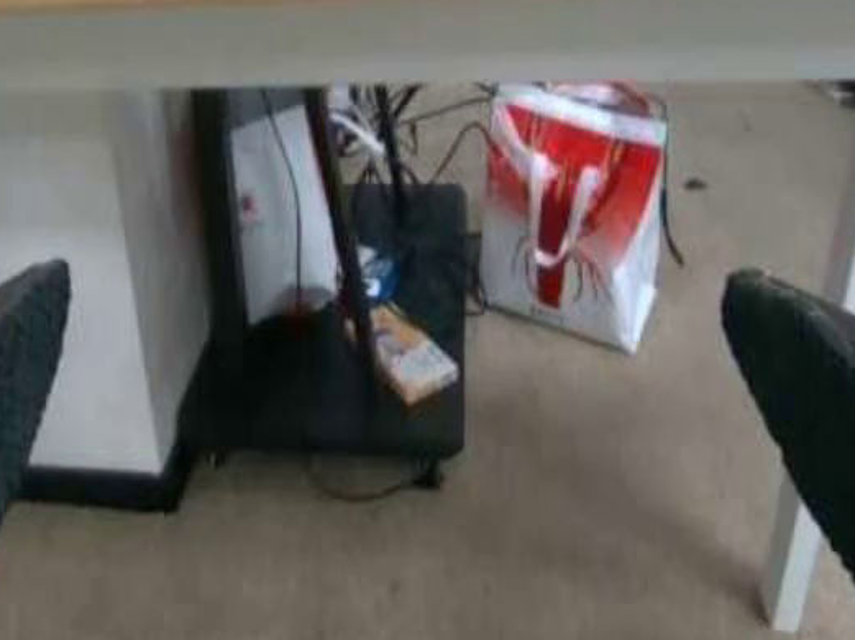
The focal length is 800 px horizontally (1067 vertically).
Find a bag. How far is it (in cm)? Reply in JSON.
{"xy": [570, 243], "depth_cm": 130.9}
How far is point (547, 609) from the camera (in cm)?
96.9
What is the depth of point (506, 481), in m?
1.138
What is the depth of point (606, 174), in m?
1.265
